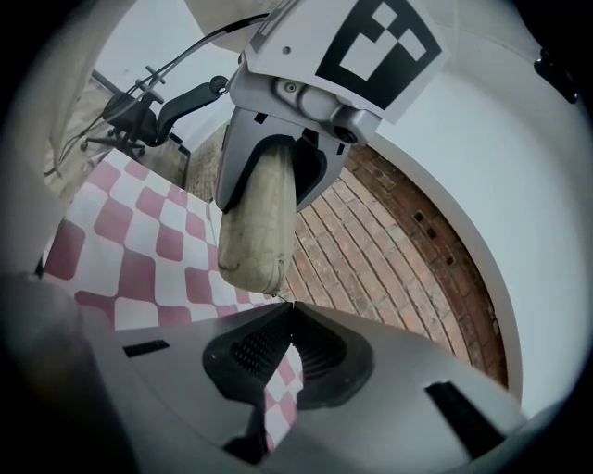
In the depth comparison of point (186, 168) and point (316, 222), the closer one is point (316, 222).
The camera depth at point (410, 204) is 448 mm.
Comparing point (277, 211) and point (405, 323), the more distant object is point (405, 323).
Out of point (411, 180) and point (245, 271), the one further from the camera is point (411, 180).
Point (411, 180) lies at a distance from point (410, 204) of about 116 mm.
Going straight from point (245, 271) to point (405, 323) covers 525 mm.
